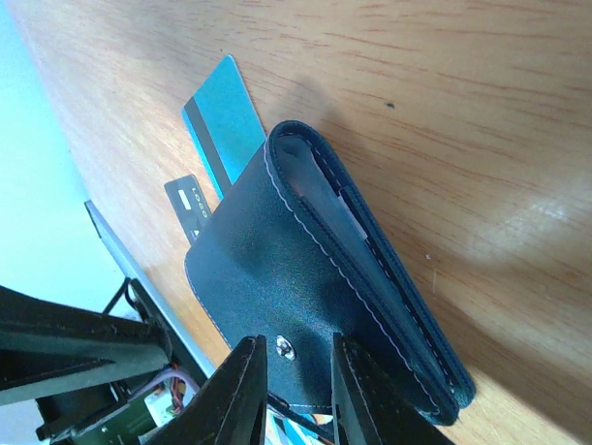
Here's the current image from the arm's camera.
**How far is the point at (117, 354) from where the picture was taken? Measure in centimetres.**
11 cm

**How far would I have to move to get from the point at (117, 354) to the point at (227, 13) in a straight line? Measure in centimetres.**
10 cm

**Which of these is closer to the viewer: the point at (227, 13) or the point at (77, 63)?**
the point at (227, 13)

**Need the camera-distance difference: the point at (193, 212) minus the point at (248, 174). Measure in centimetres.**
10 cm

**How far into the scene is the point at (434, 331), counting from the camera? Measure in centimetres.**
8 cm

